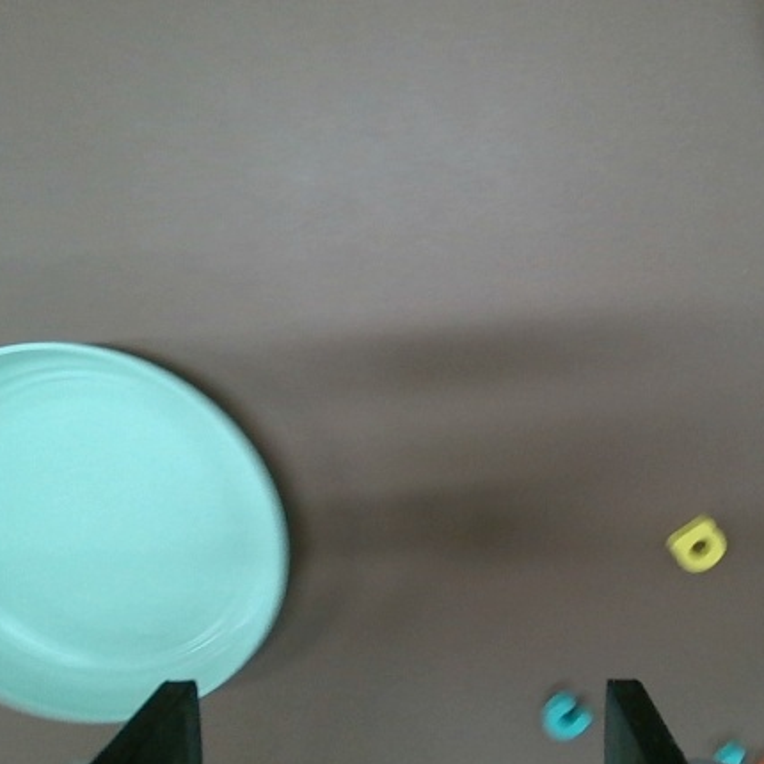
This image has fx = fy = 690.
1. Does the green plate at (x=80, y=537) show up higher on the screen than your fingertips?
yes
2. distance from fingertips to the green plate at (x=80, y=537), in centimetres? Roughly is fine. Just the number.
26
